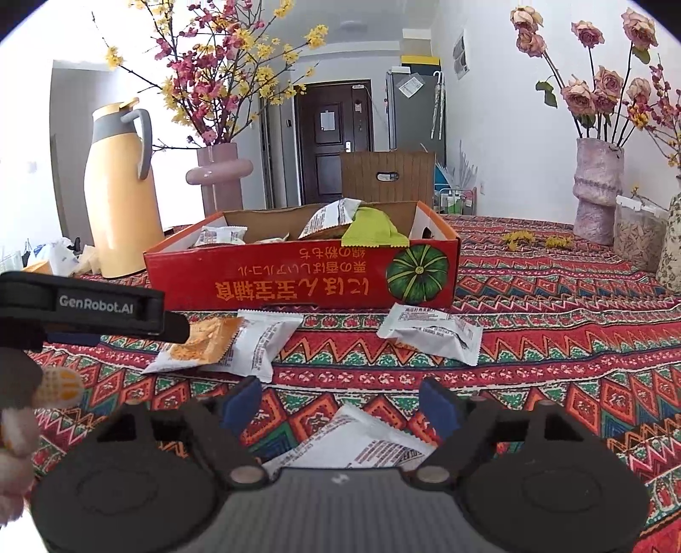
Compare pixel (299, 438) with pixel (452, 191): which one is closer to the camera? pixel (299, 438)
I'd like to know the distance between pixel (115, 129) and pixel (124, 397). 45.8 cm
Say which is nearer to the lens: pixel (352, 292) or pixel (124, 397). pixel (124, 397)
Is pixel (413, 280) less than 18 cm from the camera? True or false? false
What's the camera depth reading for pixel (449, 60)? 205.3 cm
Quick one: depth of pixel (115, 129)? 36.7 cm
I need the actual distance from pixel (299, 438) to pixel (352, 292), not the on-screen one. 16.0 cm
